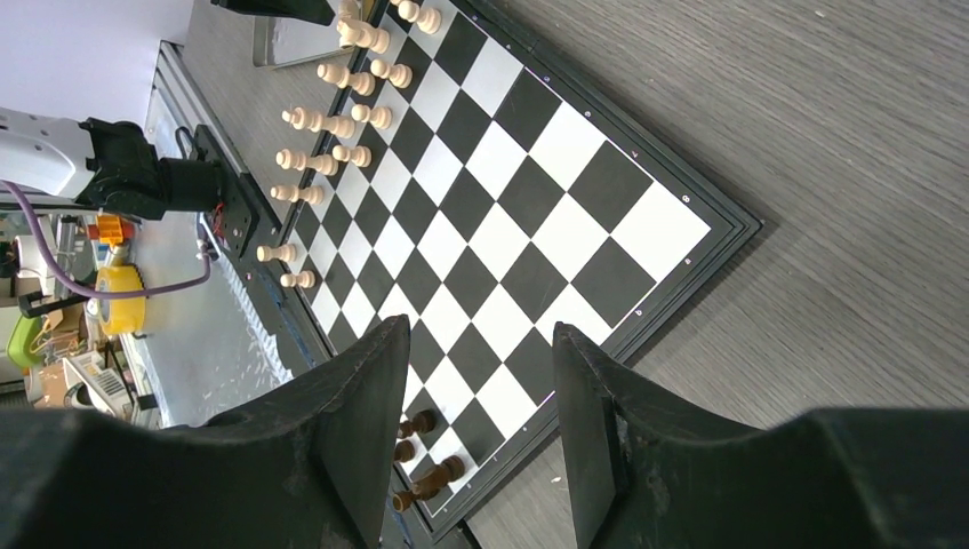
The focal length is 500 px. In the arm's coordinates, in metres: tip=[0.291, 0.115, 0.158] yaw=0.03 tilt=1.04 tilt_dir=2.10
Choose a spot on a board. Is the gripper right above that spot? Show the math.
Board: at (519, 220)
Where the gripper would land: (643, 304)
Offset right in the image ≈ -0.076 m
Offset up in the image ≈ 0.046 m
Image right, in the arm's axes = (cos(yaw), sin(yaw)) = (cos(0.03), sin(0.03)) = (1.000, 0.030)
Image up, in the arm's axes = (-sin(yaw), cos(yaw)) = (-0.030, 1.000)
Move = offset right × image right + offset up × image up = -0.076 × (1.000, 0.030) + 0.046 × (-0.030, 1.000) = (-0.077, 0.044) m
New position = tip + move = (0.291, 0.115) + (-0.077, 0.044) = (0.214, 0.159) m
Distance to move = √((-0.077)² + 0.044²) = 0.089 m
Lined up (within 0.02 m)? 0.089 ≥ 0.02, so no
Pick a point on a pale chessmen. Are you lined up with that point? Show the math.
Pale chessmen: at (398, 73)
Where the gripper would land: (643, 304)
Offset right in the image ≈ -0.173 m
Offset up in the image ≈ 0.153 m
Image right, in the arm's axes = (cos(yaw), sin(yaw)) = (cos(0.03), sin(0.03)) = (1.000, 0.030)
Image up, in the arm's axes = (-sin(yaw), cos(yaw)) = (-0.030, 1.000)
Move = offset right × image right + offset up × image up = -0.173 × (1.000, 0.030) + 0.153 × (-0.030, 1.000) = (-0.178, 0.148) m
New position = tip + move = (0.291, 0.115) + (-0.178, 0.148) = (0.113, 0.263) m
Distance to move = √((-0.178)² + 0.148²) = 0.231 m
Lined up (within 0.02 m)? 0.231 ≥ 0.02, so no
